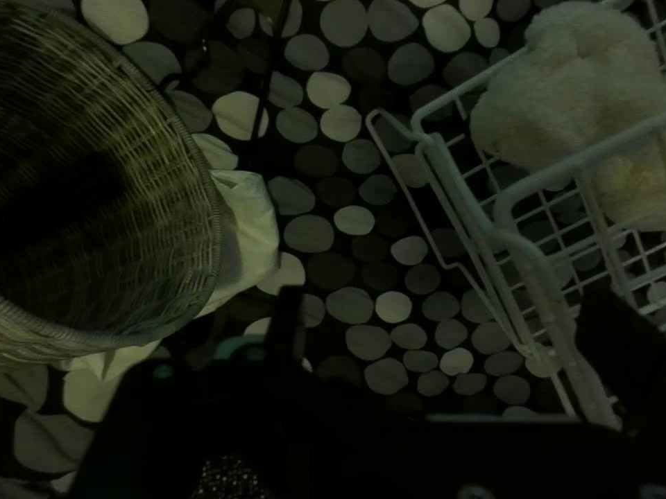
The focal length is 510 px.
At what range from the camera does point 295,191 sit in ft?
1.782

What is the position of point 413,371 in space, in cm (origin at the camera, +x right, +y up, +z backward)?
(9.9, -15.0, -62.1)

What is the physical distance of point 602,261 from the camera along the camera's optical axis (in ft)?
1.828

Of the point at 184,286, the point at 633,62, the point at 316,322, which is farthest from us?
the point at 316,322

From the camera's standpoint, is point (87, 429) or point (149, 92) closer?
point (149, 92)

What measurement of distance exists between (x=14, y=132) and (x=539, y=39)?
1.546ft

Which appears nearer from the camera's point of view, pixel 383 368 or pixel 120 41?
pixel 120 41

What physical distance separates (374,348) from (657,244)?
336mm

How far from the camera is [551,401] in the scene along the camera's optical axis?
0.629 meters

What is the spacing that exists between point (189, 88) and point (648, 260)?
0.523 meters

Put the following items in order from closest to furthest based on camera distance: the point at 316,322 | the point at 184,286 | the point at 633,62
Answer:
the point at 633,62, the point at 184,286, the point at 316,322

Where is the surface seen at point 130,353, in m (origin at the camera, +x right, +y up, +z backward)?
(-0.234, -0.120, -0.594)

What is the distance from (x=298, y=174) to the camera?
535 millimetres

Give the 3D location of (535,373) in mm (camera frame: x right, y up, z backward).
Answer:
(246, -152, -612)

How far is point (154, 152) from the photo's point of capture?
1.686 ft

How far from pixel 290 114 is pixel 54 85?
8.45 inches

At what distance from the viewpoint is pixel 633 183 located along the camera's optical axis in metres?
0.311

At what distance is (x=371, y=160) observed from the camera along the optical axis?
531 millimetres

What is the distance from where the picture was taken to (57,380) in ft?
2.029

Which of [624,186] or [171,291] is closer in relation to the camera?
[624,186]

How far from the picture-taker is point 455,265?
577 mm

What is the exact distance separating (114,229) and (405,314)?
334 millimetres

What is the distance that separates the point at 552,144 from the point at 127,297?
0.392 meters
